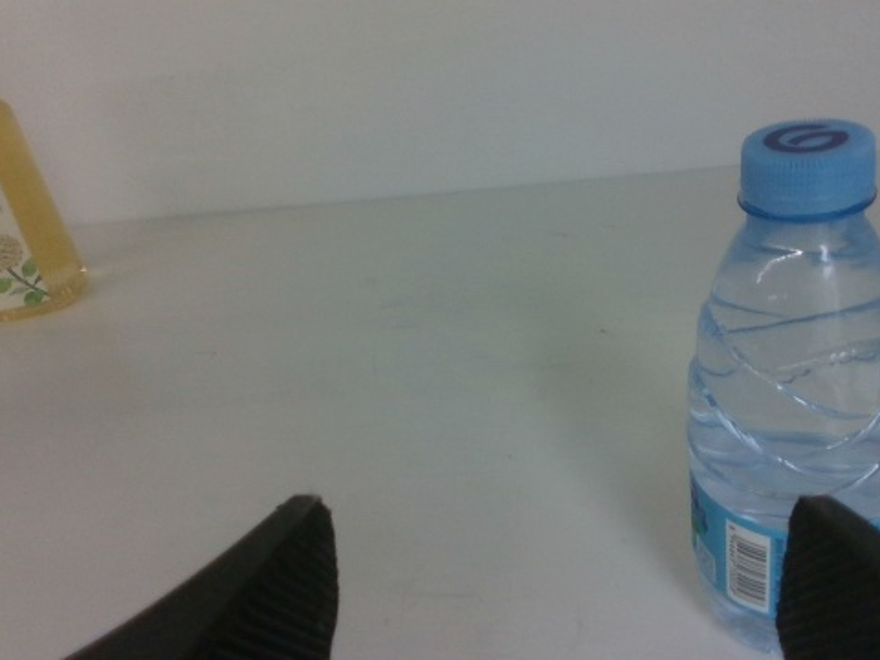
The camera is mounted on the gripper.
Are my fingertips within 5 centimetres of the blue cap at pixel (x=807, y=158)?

nope

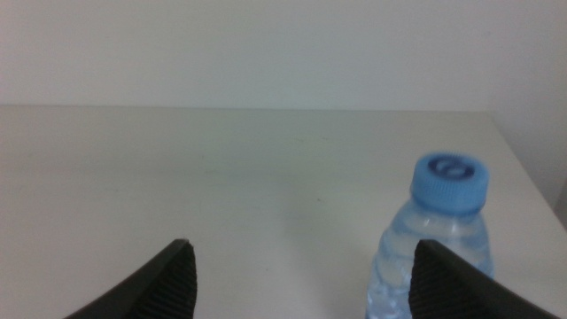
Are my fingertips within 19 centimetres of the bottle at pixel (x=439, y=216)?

yep

